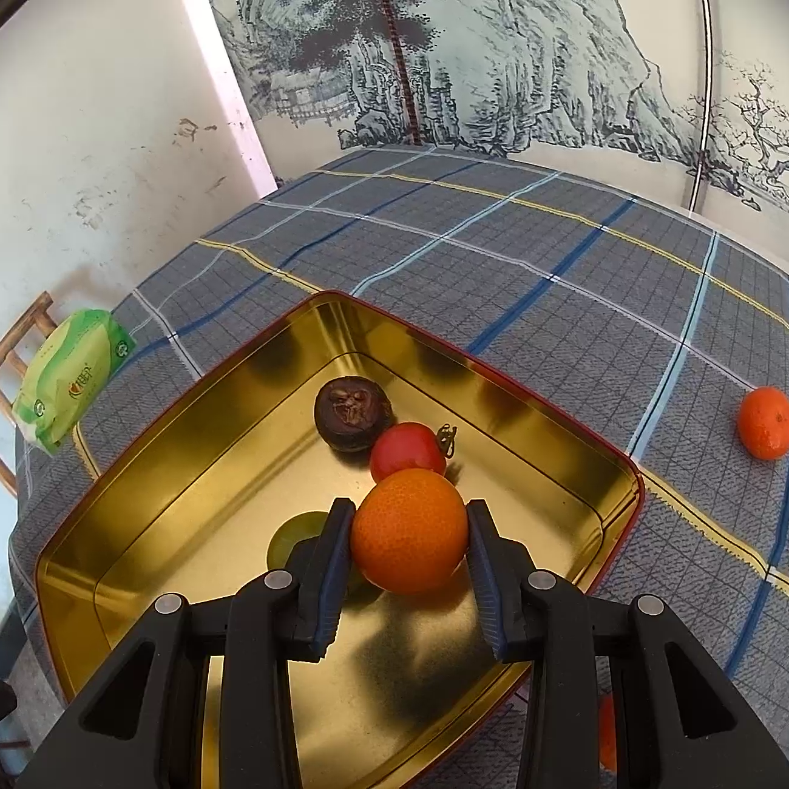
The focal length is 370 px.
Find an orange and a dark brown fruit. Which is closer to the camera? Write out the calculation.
Orange: pixel (407, 541), depth ≈ 9.8 cm
Dark brown fruit: pixel (353, 412), depth ≈ 16.8 cm
Comparison: 9.8 < 16.8
Closer: orange
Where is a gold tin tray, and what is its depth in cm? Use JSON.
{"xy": [185, 516], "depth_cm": 17.3}
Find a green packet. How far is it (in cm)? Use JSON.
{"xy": [90, 346], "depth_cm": 23.0}
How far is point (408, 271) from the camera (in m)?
0.27
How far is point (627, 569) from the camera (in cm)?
12.6
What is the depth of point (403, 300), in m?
0.24
